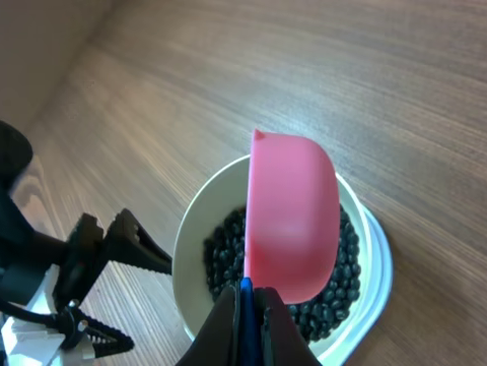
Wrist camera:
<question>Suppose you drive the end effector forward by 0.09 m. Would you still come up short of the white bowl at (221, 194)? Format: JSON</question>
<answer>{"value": true}</answer>
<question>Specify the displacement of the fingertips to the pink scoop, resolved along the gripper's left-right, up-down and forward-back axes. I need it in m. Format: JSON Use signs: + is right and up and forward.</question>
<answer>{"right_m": 0.016, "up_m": 0.011, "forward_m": 0.036}</answer>
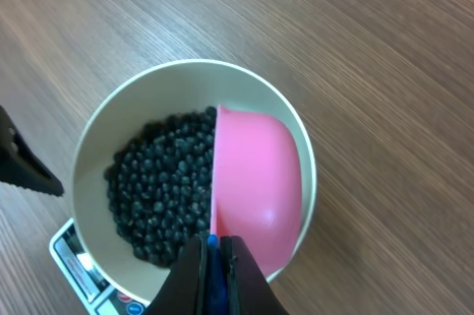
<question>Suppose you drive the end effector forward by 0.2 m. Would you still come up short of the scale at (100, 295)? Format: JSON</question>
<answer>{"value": false}</answer>
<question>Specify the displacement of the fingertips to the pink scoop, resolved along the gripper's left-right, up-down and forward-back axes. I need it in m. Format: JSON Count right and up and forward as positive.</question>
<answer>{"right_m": 0.014, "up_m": 0.005, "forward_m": 0.032}</answer>
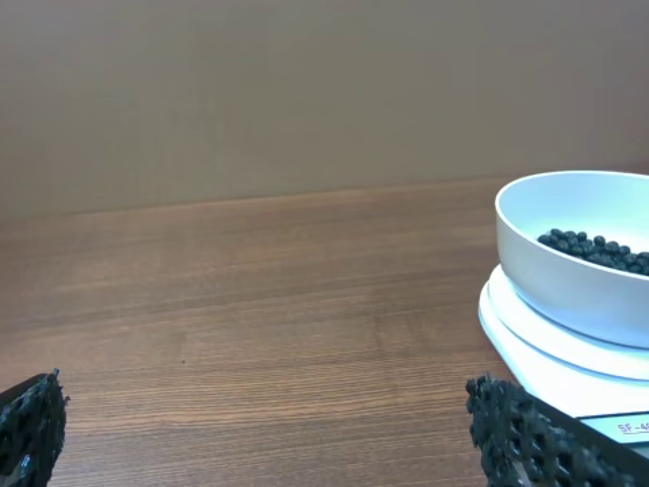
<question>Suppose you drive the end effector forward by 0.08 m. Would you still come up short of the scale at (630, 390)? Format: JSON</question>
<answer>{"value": true}</answer>
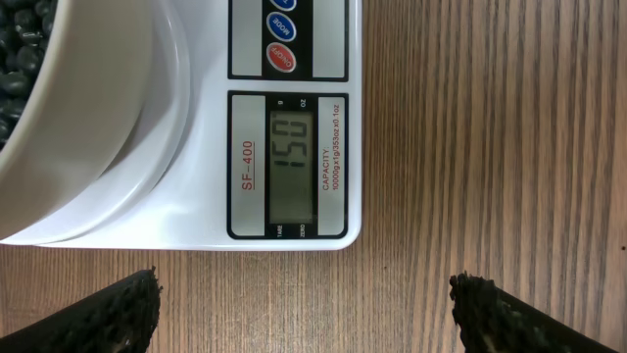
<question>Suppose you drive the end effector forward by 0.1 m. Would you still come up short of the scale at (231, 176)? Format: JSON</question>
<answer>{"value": false}</answer>
